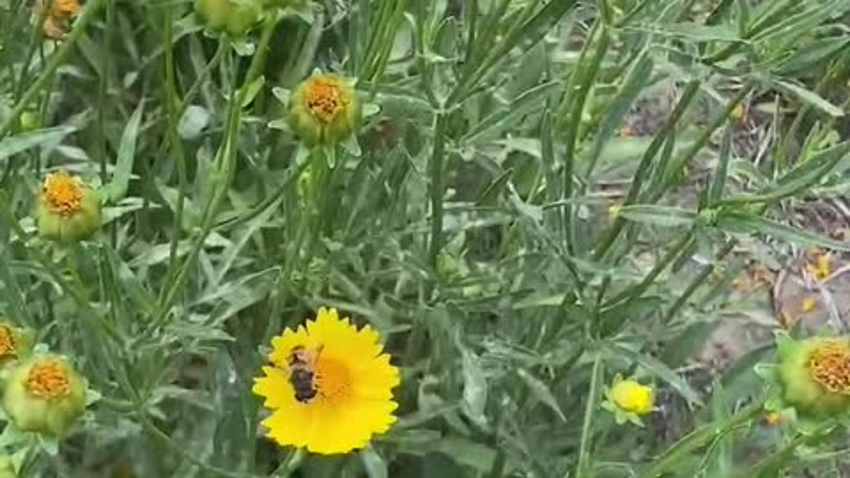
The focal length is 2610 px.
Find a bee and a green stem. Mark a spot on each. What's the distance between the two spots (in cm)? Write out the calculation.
Bee: at (303, 372), depth ≈ 91.7 cm
Green stem: at (220, 174), depth ≈ 91.3 cm
Offset across the image ≈ 7.5 cm
Depth offset = 91.7 − 91.3 = 0.4 cm
Distance = √(offset across the image² + depth offset²) = √(7.5² + 0.4²) = 7.5 cm
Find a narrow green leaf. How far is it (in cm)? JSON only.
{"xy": [620, 107], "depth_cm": 96.1}
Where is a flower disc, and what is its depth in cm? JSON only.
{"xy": [328, 386], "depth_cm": 93.0}
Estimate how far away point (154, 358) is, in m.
0.947
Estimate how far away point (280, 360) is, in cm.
91.4
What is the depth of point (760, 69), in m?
0.901
